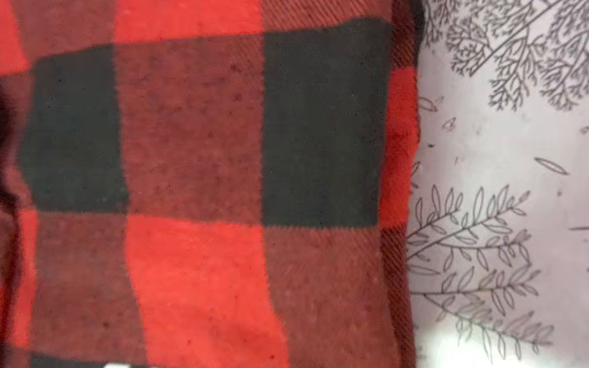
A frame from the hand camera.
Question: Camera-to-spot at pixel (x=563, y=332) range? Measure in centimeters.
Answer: 9.8

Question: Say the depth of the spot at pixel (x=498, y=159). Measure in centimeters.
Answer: 10.3

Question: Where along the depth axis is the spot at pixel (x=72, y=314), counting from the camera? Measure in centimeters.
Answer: 13.3

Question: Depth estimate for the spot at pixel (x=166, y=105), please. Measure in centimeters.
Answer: 10.8

